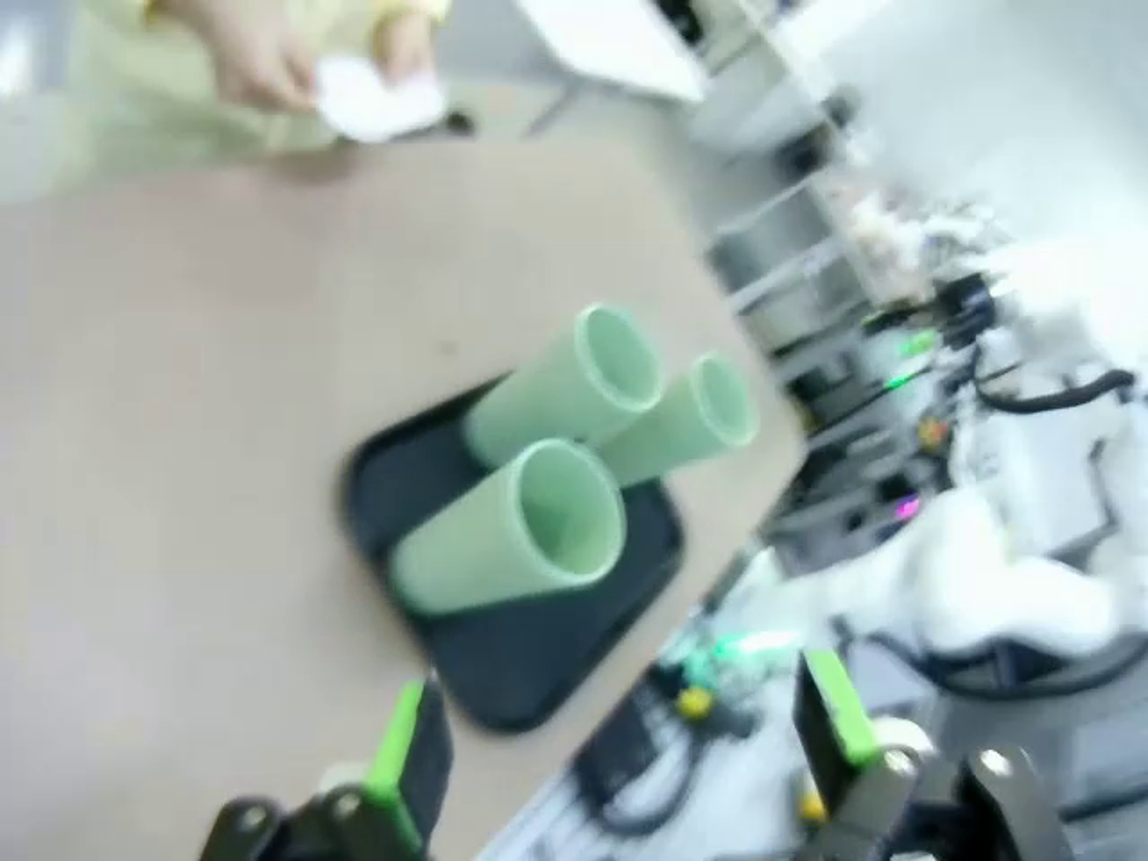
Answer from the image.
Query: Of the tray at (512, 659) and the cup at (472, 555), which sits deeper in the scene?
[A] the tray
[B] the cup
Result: [A] the tray
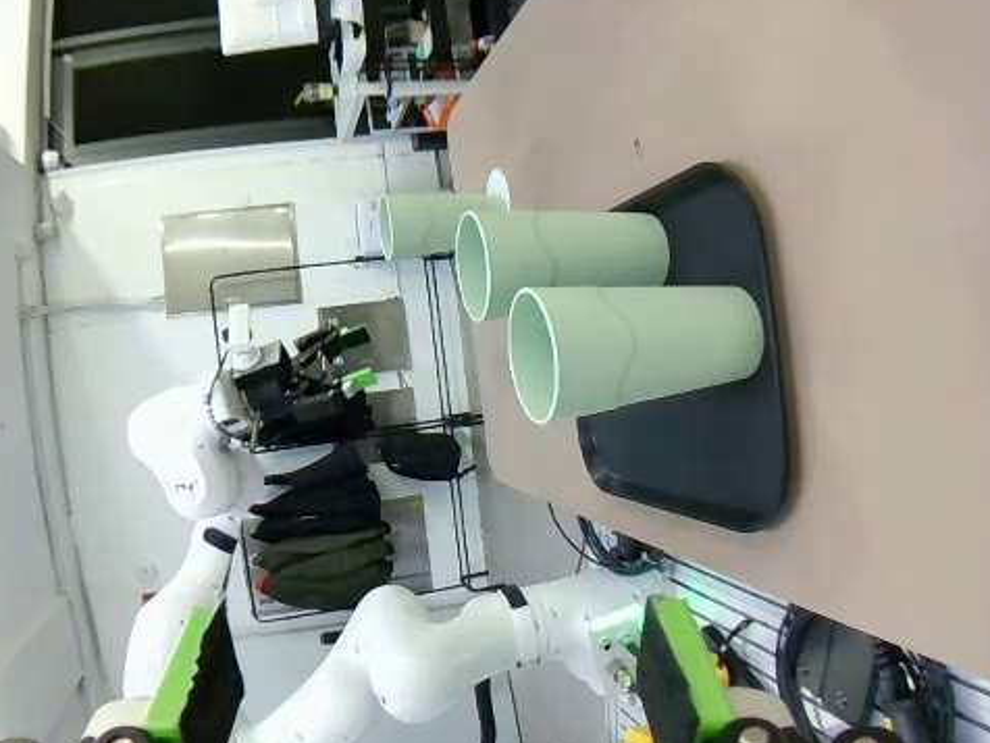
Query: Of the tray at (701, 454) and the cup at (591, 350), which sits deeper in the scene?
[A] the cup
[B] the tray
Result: [B] the tray
